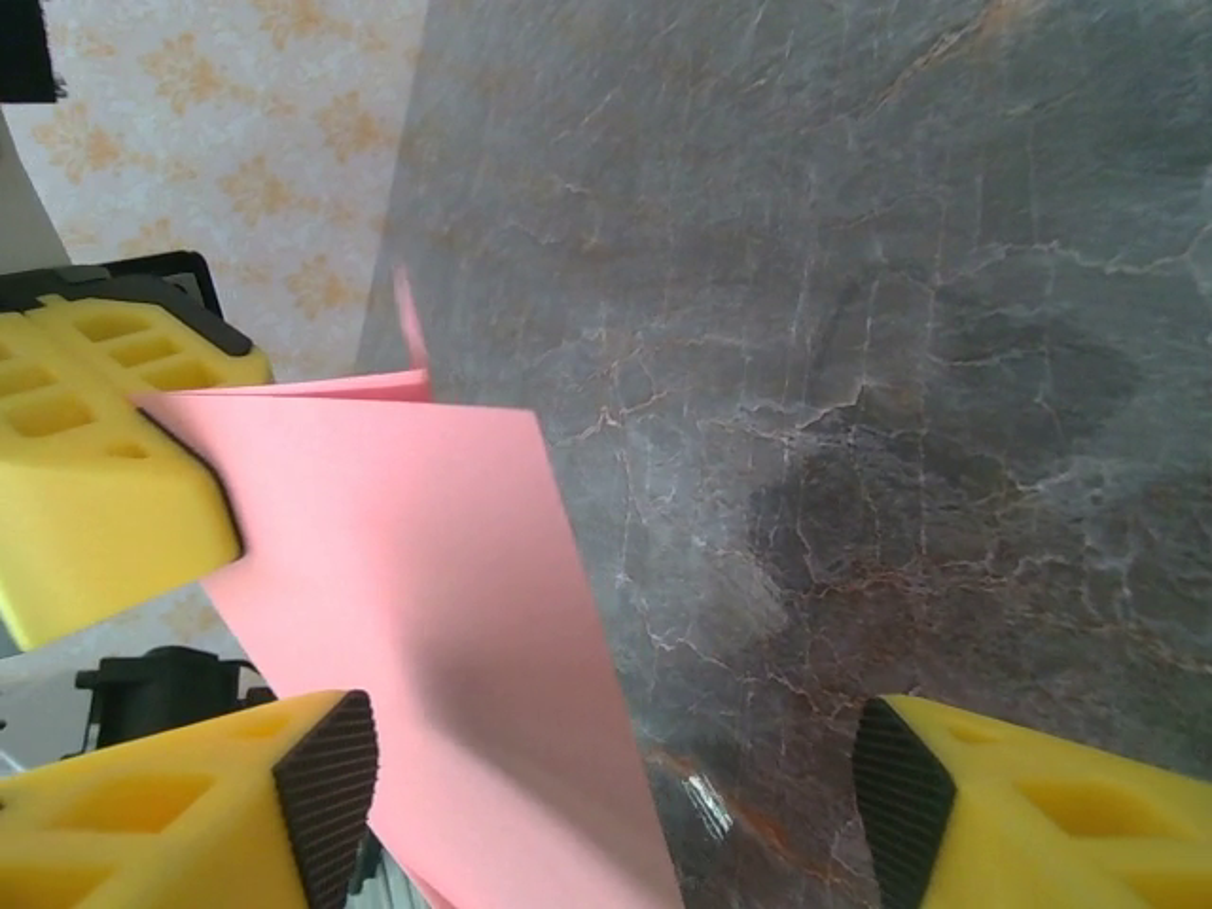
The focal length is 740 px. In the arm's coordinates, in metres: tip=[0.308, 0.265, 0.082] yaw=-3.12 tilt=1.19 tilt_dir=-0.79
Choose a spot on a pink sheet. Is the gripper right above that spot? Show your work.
Pink sheet: at (409, 572)
Going straight down, the gripper lands at: (948, 710)
Offset right in the image ≈ -0.007 m
Offset up in the image ≈ 0.018 m
Image right, in the arm's axes = (cos(yaw), sin(yaw)) = (cos(-3.12), sin(-3.12)) = (-1.000, -0.022)
Image up, in the arm's axes = (-sin(yaw), cos(yaw)) = (0.022, -1.000)
Move = offset right × image right + offset up × image up = -0.007 × (-1.000, -0.022) + 0.018 × (0.022, -1.000) = (0.007, -0.018) m
Target = tip + move = (0.308, 0.265) + (0.007, -0.018) = (0.315, 0.247) m
Distance to move = √(0.007² + (-0.018)²) = 0.019 m
Lined up (within 0.02 m)? 0.019 < 0.02, so yes
